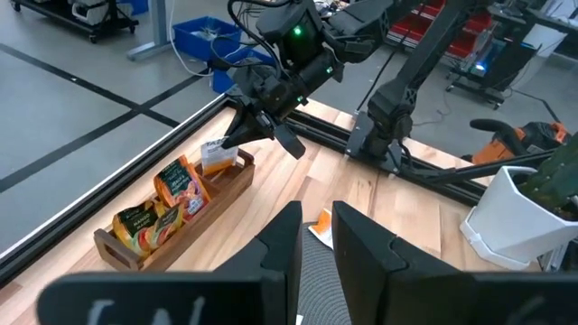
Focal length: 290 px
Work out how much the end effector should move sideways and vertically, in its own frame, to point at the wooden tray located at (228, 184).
11.0 centimetres to the left, 12.9 centimetres down
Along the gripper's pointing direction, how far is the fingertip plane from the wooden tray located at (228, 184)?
roughly 32.3 centimetres
